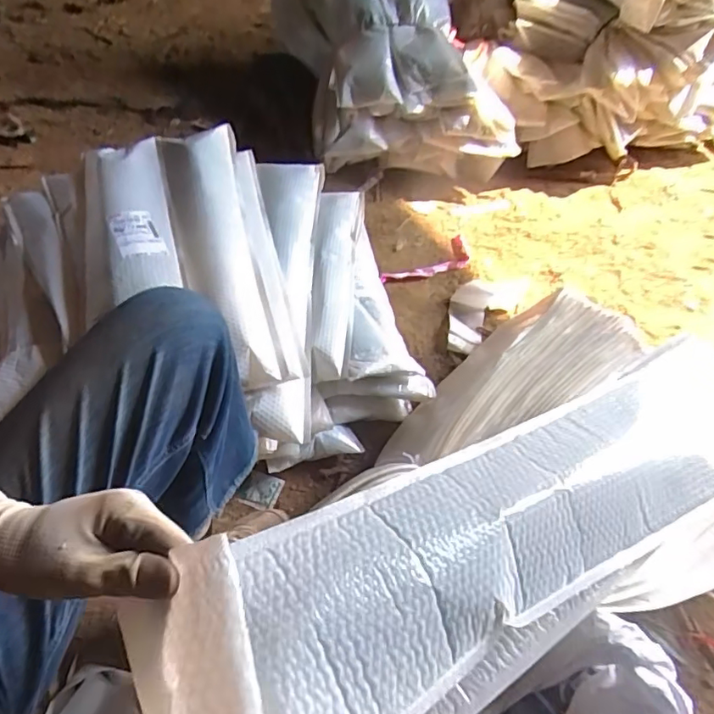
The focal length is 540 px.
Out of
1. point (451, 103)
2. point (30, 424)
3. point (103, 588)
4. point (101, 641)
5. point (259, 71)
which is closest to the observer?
point (103, 588)

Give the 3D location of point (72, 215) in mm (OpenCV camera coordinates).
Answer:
(-520, -255, 937)

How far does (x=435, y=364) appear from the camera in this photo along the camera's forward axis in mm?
1135

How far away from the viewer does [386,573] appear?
419mm

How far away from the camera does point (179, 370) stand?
0.495 m

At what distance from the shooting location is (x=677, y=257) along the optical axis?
1410 millimetres

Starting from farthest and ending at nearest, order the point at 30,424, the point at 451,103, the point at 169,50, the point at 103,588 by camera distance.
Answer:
the point at 169,50 > the point at 451,103 > the point at 30,424 > the point at 103,588

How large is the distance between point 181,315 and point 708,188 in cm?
161.5

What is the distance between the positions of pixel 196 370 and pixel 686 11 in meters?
1.445

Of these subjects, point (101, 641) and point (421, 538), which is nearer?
point (421, 538)

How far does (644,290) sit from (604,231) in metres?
0.196

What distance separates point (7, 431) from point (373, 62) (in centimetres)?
123.9

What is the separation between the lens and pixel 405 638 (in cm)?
40.5

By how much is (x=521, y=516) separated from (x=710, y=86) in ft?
4.868

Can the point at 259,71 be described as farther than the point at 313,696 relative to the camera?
Yes

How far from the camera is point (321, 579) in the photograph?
0.401 metres

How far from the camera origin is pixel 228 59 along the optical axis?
174.0 centimetres

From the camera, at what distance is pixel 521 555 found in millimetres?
492

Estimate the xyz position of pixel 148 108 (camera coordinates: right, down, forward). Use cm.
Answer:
(-61.1, -71.4, 153.9)

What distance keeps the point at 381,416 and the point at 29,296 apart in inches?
24.82

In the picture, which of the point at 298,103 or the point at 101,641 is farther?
the point at 298,103

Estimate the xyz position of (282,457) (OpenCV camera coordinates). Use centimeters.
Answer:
(-12.7, 16.7, 87.6)

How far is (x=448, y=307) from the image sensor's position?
1233 millimetres
